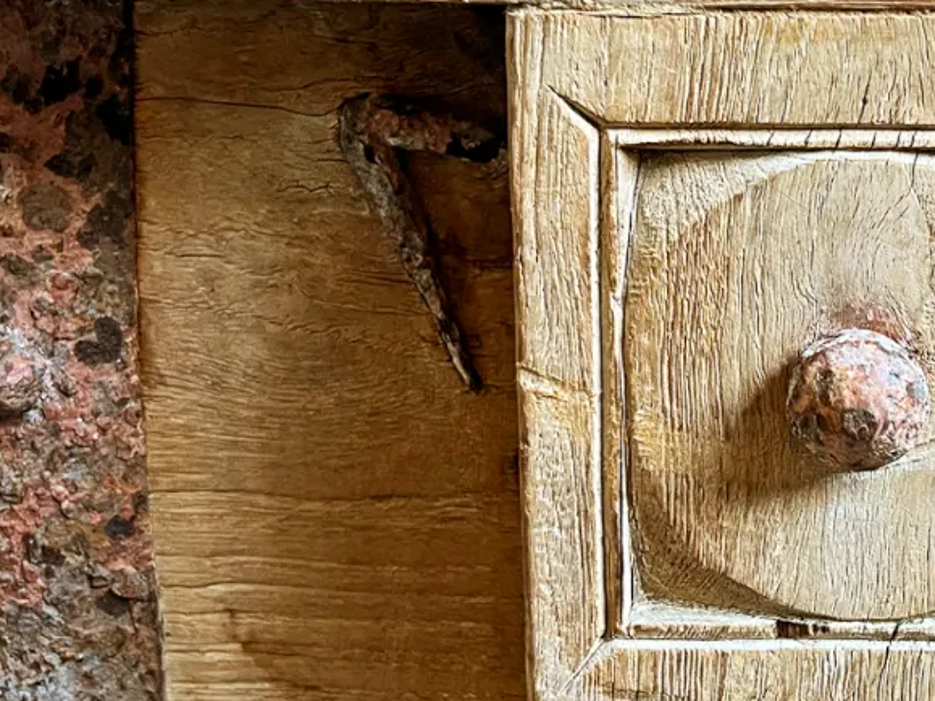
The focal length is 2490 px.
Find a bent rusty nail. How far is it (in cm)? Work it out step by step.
Pixel: (401, 199)
Edge pixels: (393, 94), (467, 386)
Size in the image = √((467 - 393)² + (386 - 94)²) = 301 px
Actual size ≈ 10.5 cm
Depth = focal length · actual size / size in the image = 2490 · 10.5 / 301 = 86.9 cm
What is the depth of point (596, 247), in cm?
77.0
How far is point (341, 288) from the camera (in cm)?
89.1
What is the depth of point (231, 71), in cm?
87.9
